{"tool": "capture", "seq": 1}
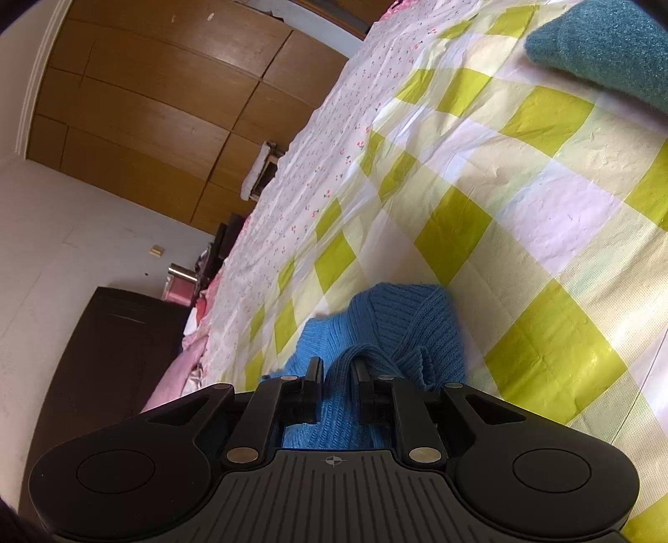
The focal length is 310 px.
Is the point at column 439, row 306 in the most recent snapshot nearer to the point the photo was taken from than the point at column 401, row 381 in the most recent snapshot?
No.
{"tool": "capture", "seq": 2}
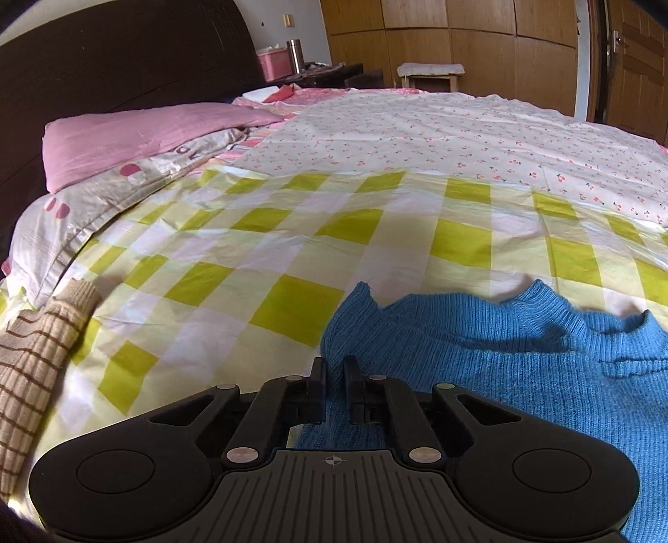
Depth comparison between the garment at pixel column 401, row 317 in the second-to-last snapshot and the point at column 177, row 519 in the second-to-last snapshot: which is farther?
garment at pixel column 401, row 317 in the second-to-last snapshot
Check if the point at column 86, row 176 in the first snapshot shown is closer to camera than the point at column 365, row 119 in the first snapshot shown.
No.
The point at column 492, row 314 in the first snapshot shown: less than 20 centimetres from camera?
Yes.
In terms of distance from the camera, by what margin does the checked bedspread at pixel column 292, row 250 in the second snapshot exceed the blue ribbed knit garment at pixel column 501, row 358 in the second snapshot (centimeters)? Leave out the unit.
13.9
